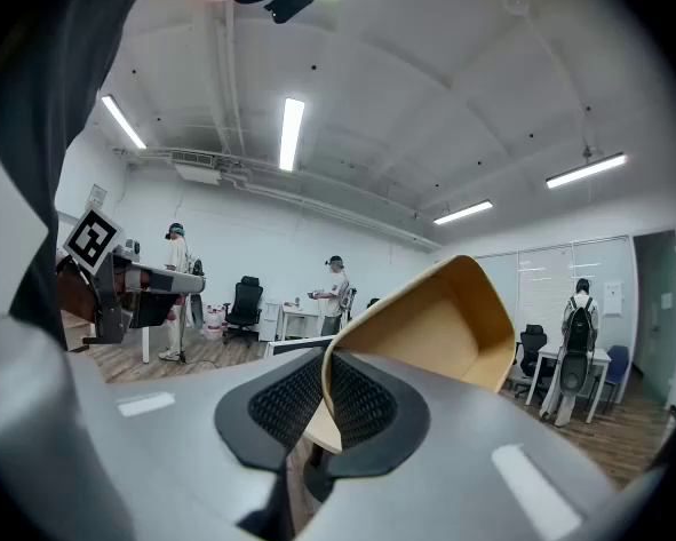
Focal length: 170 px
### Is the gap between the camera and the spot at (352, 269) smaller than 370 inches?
yes

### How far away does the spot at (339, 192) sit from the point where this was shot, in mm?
The camera sees the spot at (339, 192) at a depth of 4138 millimetres.

